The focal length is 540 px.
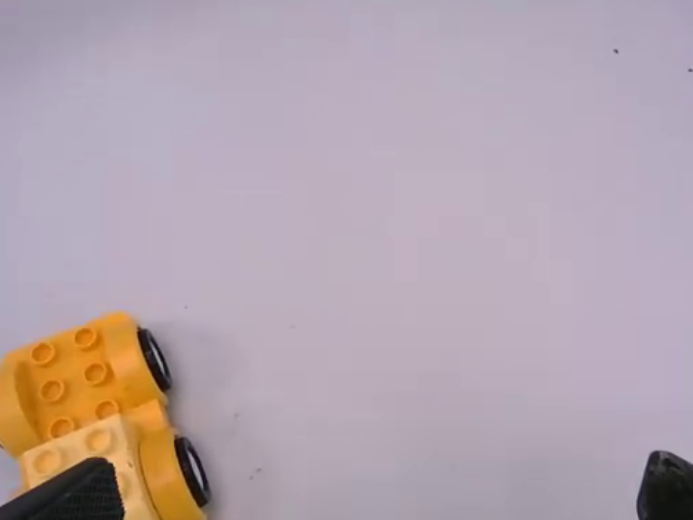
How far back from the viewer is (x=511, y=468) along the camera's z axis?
21.4cm

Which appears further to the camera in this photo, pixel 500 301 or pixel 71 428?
pixel 500 301

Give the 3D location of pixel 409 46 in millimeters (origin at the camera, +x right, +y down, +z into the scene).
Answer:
(39, -130, 334)

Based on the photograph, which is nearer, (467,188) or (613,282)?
(613,282)

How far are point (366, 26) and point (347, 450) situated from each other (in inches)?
10.03

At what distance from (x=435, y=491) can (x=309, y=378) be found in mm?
69

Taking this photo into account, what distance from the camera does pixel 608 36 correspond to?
0.347 metres

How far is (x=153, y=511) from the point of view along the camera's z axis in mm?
176

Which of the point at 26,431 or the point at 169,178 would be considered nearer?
the point at 26,431

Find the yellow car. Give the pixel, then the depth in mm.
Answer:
(76, 380), 205 mm

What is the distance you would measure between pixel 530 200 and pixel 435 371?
0.357ft

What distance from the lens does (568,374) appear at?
0.767 feet

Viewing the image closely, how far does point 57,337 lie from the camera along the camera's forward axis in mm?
214

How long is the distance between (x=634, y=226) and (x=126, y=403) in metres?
0.253

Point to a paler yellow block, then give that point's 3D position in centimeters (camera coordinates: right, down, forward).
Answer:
(140, 516), at (-6.5, 8.1, 16.9)

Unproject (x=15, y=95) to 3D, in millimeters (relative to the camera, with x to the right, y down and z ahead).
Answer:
(-178, -88, 304)

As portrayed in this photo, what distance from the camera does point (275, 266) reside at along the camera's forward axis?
0.257 metres

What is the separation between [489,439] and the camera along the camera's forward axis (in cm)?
21.9

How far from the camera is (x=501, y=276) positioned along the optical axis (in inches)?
10.13
